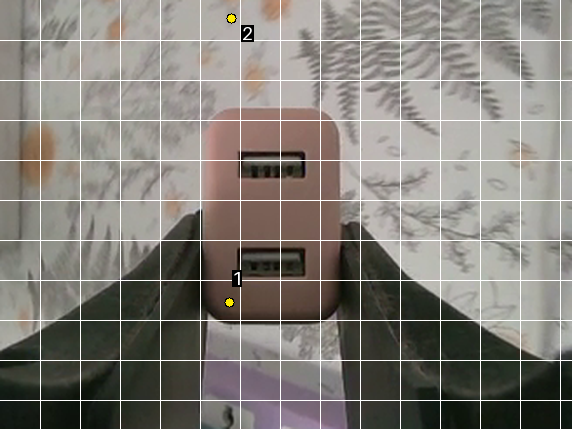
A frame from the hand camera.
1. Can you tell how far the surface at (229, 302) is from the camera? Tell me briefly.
0.097 m from the camera.
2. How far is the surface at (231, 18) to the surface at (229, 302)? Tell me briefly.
Looks like 0.320 m.
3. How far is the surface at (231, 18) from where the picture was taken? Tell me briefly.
0.390 m or so.
